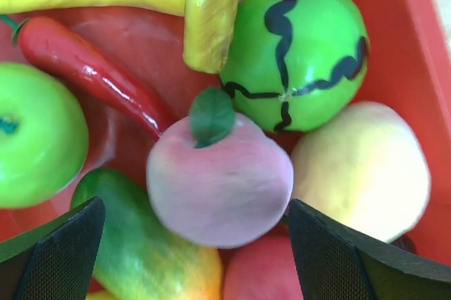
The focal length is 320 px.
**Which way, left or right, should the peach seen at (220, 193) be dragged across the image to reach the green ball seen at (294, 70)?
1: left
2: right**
2

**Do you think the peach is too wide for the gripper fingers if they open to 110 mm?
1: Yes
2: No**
2

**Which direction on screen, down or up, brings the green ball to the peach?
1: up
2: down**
2

